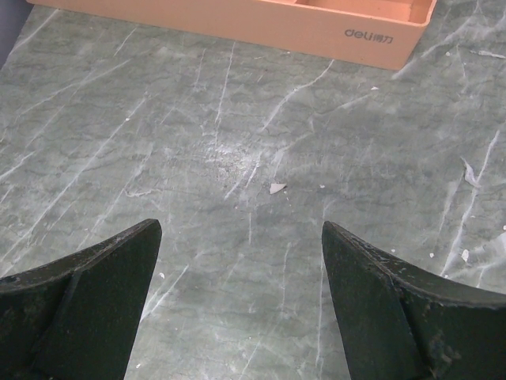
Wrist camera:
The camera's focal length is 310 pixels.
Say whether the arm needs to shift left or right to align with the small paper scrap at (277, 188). right
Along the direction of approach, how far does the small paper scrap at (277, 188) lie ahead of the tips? 0.055 m
